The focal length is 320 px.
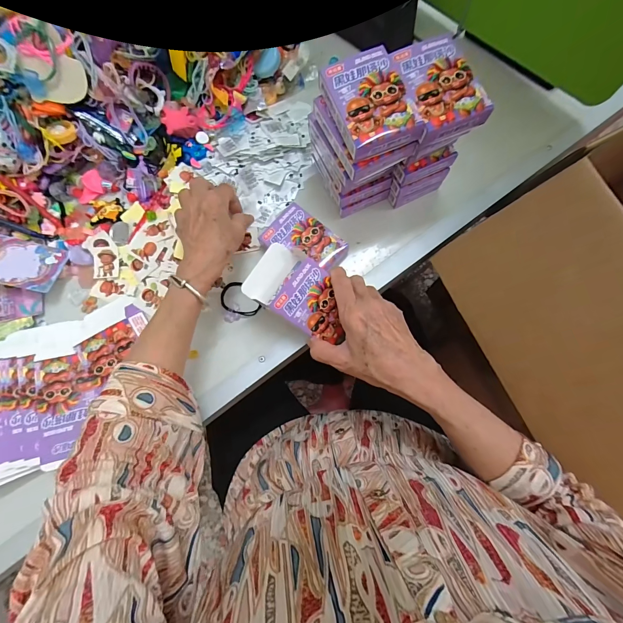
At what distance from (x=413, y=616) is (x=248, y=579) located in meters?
0.103

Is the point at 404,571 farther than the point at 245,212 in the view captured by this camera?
No

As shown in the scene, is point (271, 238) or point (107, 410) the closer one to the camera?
point (107, 410)

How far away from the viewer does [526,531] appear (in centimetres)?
22.3

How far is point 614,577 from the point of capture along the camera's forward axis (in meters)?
0.192

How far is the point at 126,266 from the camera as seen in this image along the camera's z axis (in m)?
0.409

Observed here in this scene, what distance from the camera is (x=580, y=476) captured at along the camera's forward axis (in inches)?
14.51

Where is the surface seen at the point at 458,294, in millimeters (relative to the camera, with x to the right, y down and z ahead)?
(181, -21, 393)

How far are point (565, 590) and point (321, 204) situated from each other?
1.338 ft

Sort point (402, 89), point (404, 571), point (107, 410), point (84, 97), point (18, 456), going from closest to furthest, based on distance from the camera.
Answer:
point (404, 571) → point (107, 410) → point (402, 89) → point (18, 456) → point (84, 97)

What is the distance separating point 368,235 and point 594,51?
1.108 feet

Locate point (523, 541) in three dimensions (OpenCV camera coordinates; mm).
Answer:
(143, 155, 215)

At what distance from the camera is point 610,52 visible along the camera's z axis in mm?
364

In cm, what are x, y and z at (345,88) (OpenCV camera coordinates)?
(3.1, -20.3, 29.1)

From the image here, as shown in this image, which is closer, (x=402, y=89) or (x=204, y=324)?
(x=402, y=89)

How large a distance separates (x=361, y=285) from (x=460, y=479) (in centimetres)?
20.3

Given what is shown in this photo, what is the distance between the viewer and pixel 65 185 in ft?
1.424

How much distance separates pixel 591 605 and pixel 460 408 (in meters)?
0.145

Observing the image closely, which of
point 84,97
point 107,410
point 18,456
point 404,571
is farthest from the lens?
point 84,97

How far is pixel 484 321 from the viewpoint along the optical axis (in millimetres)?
380

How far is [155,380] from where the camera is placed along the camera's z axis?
277 millimetres

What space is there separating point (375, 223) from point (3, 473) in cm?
50.5

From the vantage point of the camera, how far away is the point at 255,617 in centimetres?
18.2
